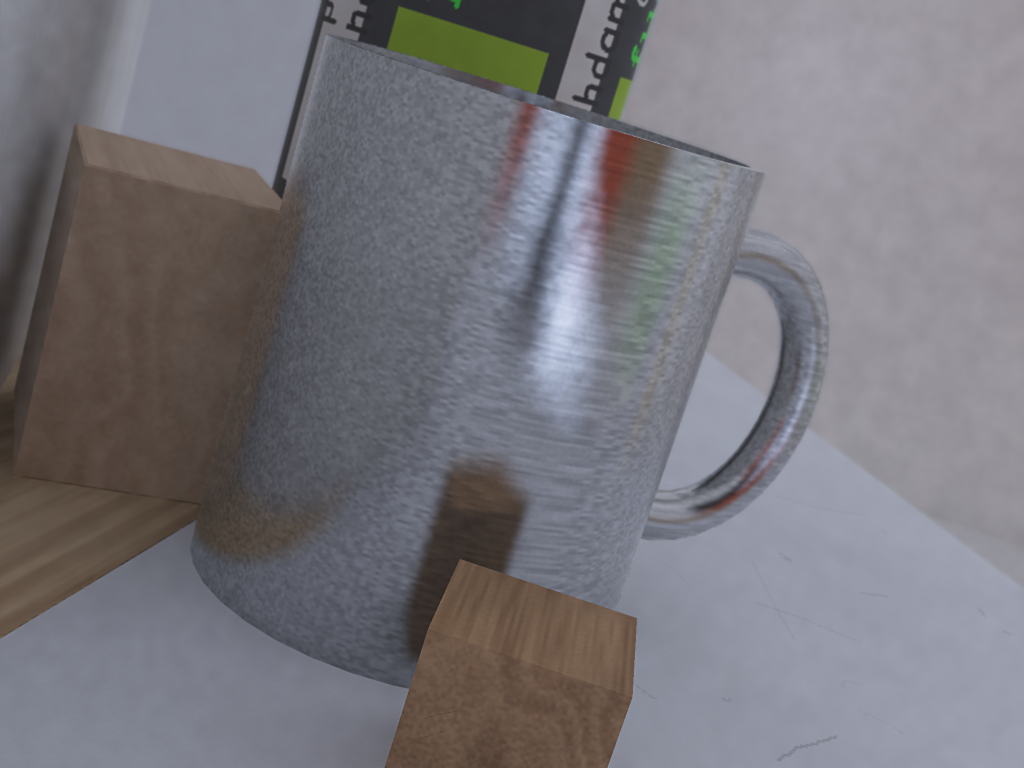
Guess how far the block at pixel [139, 317] is from the lens.
1) 0.966 m
2) 0.247 m
3) 0.489 m
4) 0.125 m
2)
Camera distance of point [451, 157]?
1) 0.320 m
2) 0.514 m
3) 0.124 m
4) 0.199 m
4)
Point [777, 312] to the mug at pixel [481, 357], how far?
1) 0.085 m
2) 0.055 m
3) 0.022 m
4) 0.035 m
1)
How far off is the mug at pixel [481, 357] from whoever took this picture?
1) 0.434 m
2) 0.204 m
2)
Which of these is closer to the viewer: point [450, 664] or point [706, 361]?
1) point [450, 664]
2) point [706, 361]
1)
Give an estimate of the distance between point [451, 157] and the block at pixel [139, 317].
1) 0.181 m
2) 0.079 m
3) 0.275 m
4) 0.119 m
2)
